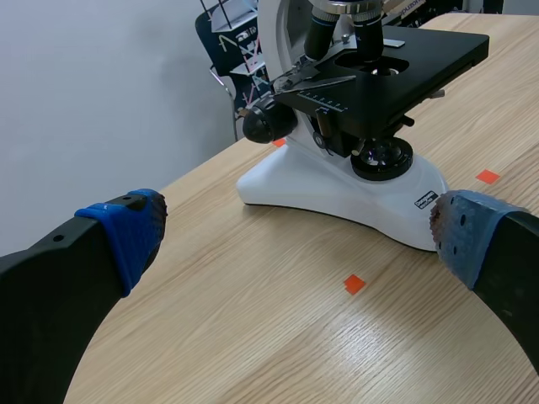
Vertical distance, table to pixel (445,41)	0.181 metres.
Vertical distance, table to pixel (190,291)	0.000 metres.
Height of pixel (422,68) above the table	0.181 metres.
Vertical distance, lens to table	0.311 metres.
